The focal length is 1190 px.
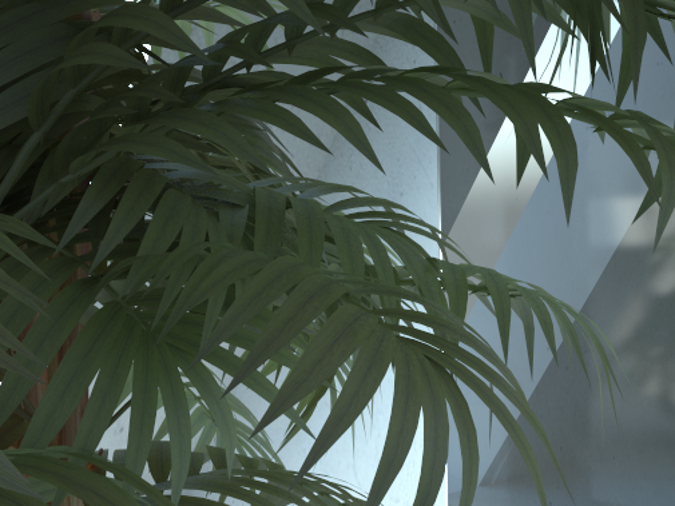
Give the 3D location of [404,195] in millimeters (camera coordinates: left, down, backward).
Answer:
(-121, -103, -2144)

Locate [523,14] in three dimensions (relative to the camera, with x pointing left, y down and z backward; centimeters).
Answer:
(-7, -9, -47)

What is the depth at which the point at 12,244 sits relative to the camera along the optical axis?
41 centimetres

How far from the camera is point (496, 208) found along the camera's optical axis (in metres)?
1.97

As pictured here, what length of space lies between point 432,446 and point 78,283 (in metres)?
0.22

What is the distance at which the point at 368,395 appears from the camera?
364mm

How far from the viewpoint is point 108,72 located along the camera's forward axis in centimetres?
60

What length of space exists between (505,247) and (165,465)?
1.32m

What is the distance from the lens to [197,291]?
1.38ft

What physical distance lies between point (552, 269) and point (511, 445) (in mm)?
314

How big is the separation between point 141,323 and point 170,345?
2 centimetres

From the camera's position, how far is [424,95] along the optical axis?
1.63 feet

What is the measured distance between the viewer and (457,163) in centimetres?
203

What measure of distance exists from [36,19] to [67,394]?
0.19 m

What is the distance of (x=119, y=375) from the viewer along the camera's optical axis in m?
0.50

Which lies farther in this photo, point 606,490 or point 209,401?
point 606,490

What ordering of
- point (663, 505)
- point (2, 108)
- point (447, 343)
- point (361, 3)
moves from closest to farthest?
1. point (447, 343)
2. point (2, 108)
3. point (663, 505)
4. point (361, 3)

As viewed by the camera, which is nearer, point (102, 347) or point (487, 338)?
point (102, 347)

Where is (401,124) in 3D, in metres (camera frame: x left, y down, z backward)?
(-0.12, -0.23, -2.14)

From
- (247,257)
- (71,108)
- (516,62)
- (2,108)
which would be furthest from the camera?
(516,62)

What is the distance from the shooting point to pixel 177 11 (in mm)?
537

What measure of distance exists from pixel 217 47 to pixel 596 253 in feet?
4.49

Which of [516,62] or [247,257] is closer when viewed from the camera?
[247,257]
